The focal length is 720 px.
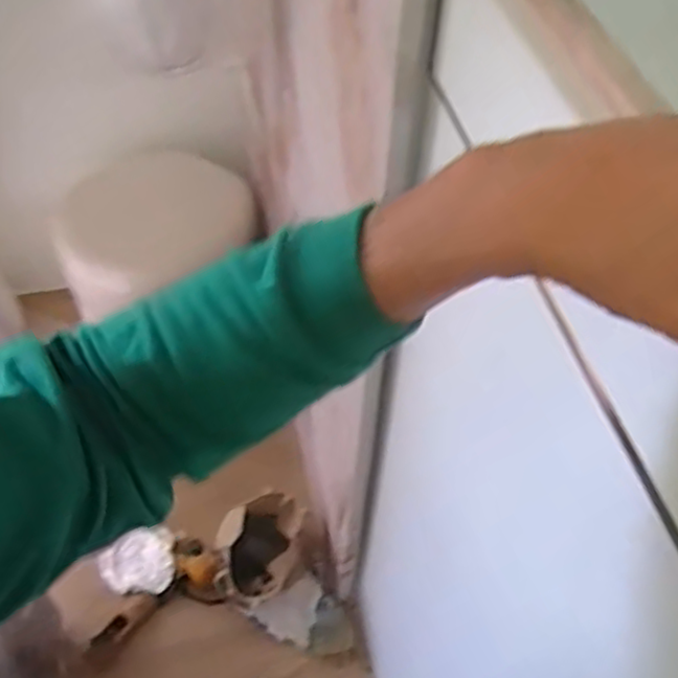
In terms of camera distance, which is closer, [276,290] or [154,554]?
[276,290]

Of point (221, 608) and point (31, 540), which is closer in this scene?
point (31, 540)

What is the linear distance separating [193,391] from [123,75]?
1.293 meters

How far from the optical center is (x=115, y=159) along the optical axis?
1.689m

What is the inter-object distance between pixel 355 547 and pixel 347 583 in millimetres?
182

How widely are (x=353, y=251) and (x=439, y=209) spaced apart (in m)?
0.041

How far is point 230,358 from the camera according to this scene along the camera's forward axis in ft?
1.109

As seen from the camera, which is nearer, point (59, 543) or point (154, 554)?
point (59, 543)

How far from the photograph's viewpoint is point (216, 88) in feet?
4.954

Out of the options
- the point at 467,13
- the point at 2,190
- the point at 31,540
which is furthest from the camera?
the point at 2,190

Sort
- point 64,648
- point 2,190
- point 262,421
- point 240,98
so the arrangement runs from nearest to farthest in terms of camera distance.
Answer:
point 262,421 < point 64,648 < point 240,98 < point 2,190

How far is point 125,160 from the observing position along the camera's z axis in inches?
66.90

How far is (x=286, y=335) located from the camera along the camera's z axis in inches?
12.96

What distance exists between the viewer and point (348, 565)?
138.7 cm

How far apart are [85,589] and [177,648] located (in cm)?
22.9

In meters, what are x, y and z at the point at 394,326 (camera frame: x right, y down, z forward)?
(0.025, -0.005, 0.328)

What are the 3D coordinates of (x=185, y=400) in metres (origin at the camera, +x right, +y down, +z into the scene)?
(-0.073, 0.030, 0.343)

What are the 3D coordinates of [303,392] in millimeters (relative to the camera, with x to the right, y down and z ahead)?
(-17, 27, 352)

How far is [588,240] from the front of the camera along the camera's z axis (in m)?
0.265

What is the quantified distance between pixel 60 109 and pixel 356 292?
1.427 metres

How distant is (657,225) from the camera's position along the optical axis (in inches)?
10.08

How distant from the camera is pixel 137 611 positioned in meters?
1.460

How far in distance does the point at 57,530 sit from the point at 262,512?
47.13 inches
